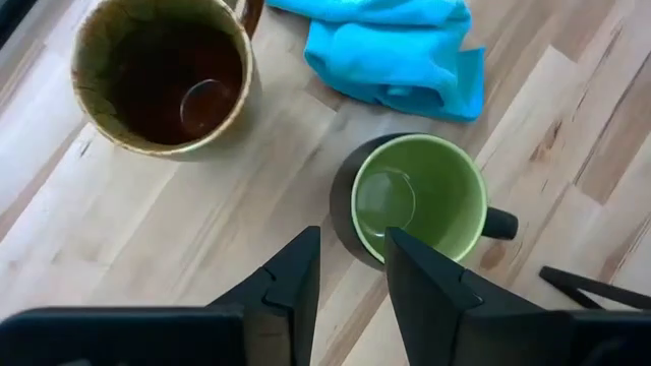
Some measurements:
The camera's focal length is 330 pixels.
The way the green mug seen at [417, 199] must go, vertically in the frame, to land at the brown mug seen at [163, 70] is up.
direction to move the light-blue cloth seen at [396, 46] to reach the brown mug seen at [163, 70], left or right: left
In this photo, the way the brown mug seen at [163, 70] must go, left or right, to reach the green mug seen at [417, 199] is right.
For the green mug seen at [417, 199] versus the light-blue cloth seen at [396, 46] in the camera frame, the vertical direction is down.
